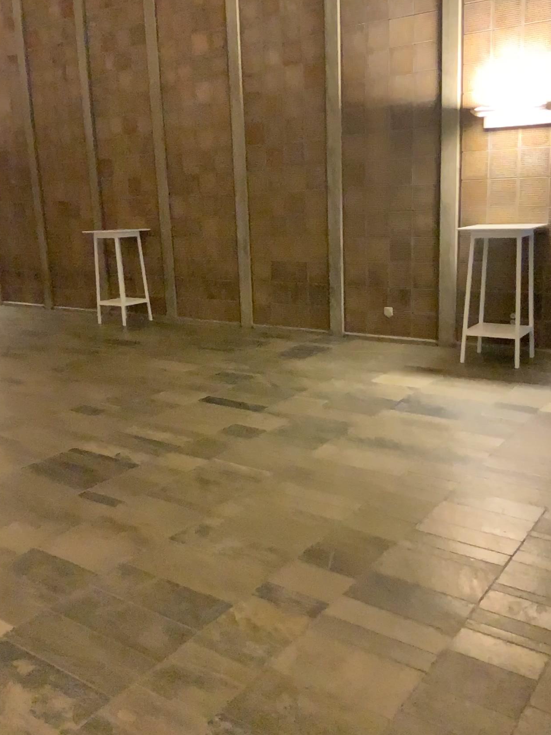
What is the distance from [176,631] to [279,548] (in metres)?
0.68

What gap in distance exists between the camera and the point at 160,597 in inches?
109

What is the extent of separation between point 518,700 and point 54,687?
56.7 inches

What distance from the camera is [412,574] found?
2872 millimetres

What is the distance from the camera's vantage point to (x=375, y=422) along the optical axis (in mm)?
4723

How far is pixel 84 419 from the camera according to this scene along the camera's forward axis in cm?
487

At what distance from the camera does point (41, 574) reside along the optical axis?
294 centimetres

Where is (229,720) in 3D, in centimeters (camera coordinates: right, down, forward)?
(-13, 103, 210)

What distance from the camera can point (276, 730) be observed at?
2062 mm

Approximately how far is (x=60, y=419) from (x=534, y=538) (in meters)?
3.17

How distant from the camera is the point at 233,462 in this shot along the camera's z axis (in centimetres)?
412

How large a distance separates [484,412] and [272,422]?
1.46 meters

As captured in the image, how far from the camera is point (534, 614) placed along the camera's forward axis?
2592 mm

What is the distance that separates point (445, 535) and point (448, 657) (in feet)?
2.79

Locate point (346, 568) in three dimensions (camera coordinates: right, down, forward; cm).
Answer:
(29, 82, 293)

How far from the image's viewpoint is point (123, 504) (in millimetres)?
3587

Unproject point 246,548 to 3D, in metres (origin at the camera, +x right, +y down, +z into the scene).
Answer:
(-0.13, 0.79, 3.12)

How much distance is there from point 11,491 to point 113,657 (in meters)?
1.65
